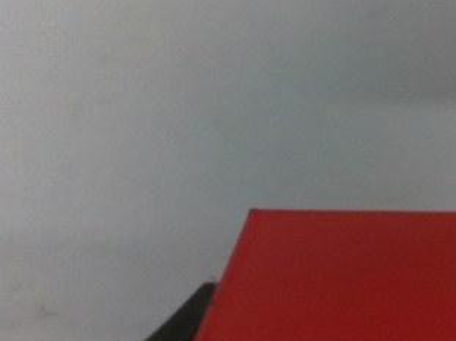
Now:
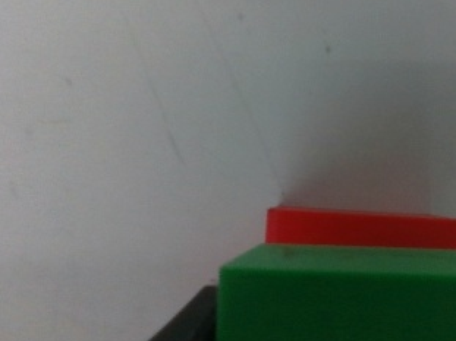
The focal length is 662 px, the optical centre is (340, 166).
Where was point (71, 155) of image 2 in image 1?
[126, 137]
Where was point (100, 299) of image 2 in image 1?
[170, 274]
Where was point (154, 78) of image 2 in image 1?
[202, 53]
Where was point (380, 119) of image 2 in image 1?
[449, 89]
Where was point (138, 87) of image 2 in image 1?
[186, 63]
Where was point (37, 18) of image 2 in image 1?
out of view
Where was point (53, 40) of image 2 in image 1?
[94, 16]
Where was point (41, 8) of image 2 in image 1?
out of view
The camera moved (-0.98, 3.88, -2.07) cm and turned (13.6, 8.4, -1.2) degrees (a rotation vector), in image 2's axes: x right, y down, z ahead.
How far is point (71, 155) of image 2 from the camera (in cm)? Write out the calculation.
In image 1: (126, 137)
Lens distortion: small
With the camera's turn undone = (126, 137) rotated by (-13.6, -8.4, 1.2) degrees = (6, 293)
Disparity in y = 293 − 155 = 138 px
Pixels from centre = 293 − 166 = 127 px
Depth = (focal length × move down − pixels from centre × move ahead) ÷ disparity = (662 × 3.88 − 127 × (-2.07)) ÷ 138 = (2568.56 − (-262.89)) ÷ 138 = 2831.45 ÷ 138 = 20.5 cm
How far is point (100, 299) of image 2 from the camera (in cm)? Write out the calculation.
In image 1: (170, 274)
Lens distortion: small
With the camera's turn undone = (170, 274) rotated by (-13.6, -8.4, 1.2) degrees = (40, 451)
Disparity in y = 451 − 299 = 152 px
Pixels from centre = 451 − 166 = 285 px
Depth = (focal length × move down − pixels from centre × move ahead) ÷ disparity = (662 × 3.88 − 285 × (-2.07)) ÷ 152 = (2568.56 − (-589.95)) ÷ 152 = 3158.51 ÷ 152 = 20.8 cm
